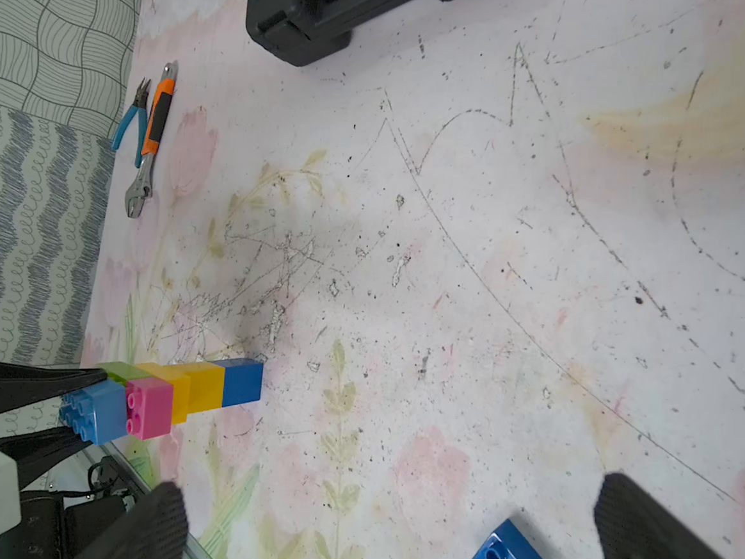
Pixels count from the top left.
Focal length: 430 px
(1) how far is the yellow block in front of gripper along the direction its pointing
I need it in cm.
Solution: Depth-wise, along the approach, the yellow block lies in front of the fingers by 18.3cm.
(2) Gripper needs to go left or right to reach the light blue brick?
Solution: The lateral correction needed for the light blue brick is to the left.
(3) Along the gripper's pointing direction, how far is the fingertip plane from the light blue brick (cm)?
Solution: Looking down the gripper's axis, the fingertips are behind the light blue brick by 14.9cm.
